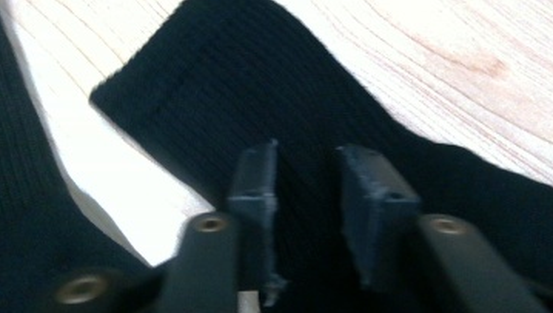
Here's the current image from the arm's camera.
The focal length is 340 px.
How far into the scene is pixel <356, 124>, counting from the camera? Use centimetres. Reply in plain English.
Pixel <356, 124> lies at roughly 10.0 centimetres from the camera.

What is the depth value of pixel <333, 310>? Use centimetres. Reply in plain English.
The z-distance from the camera to pixel <333, 310> is 8.6 centimetres.

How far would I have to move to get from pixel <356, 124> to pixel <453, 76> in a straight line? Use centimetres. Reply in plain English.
The Euclidean distance from pixel <356, 124> to pixel <453, 76> measures 5.2 centimetres.

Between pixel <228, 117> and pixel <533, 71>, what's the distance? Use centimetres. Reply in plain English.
The Euclidean distance from pixel <228, 117> to pixel <533, 71> measures 11.4 centimetres.

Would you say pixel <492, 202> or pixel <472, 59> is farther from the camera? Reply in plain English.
Between pixel <492, 202> and pixel <472, 59>, the one lying at greater depth is pixel <472, 59>.

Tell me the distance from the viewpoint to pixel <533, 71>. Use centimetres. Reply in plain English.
From the viewpoint of this photo, pixel <533, 71> is 12.4 centimetres away.

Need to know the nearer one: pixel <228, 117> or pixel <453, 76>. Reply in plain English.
Of pixel <228, 117> and pixel <453, 76>, the shallower in depth is pixel <228, 117>.

